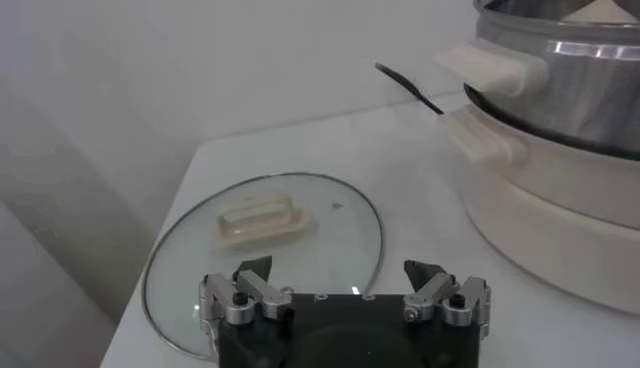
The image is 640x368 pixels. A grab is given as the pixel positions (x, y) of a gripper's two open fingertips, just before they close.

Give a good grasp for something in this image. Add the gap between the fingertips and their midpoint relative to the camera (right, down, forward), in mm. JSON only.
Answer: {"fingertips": [[282, 236], [294, 198]], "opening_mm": 65, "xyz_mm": [-38, 35, 379]}

